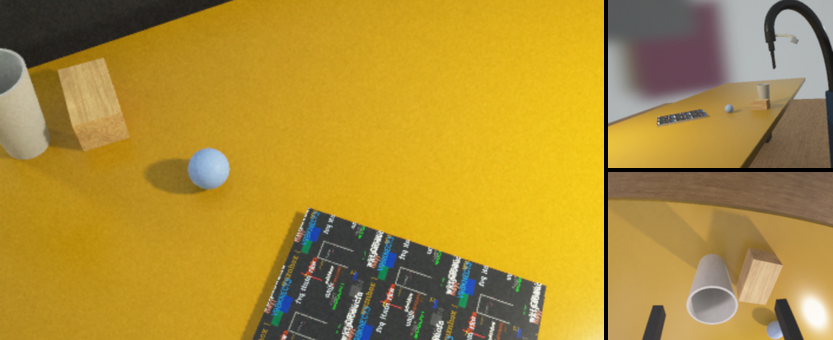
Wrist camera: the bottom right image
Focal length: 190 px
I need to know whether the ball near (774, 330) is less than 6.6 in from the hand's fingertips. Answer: no
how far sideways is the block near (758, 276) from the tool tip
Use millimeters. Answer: 68 right
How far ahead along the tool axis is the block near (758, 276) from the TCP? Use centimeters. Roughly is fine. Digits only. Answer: 14
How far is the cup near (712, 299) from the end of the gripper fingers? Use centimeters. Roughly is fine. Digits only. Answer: 16
